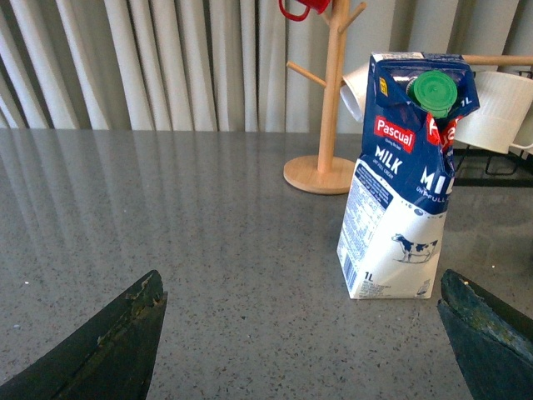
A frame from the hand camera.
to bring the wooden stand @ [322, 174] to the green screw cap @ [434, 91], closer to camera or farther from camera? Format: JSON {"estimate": "closer"}
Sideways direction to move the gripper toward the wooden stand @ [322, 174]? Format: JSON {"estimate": "right"}
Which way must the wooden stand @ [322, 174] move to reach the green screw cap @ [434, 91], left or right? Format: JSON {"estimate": "right"}
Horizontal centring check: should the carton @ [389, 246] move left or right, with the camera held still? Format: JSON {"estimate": "left"}
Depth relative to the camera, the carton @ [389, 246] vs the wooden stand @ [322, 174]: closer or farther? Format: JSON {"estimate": "closer"}
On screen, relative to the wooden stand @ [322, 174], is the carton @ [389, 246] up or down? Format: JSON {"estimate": "down"}
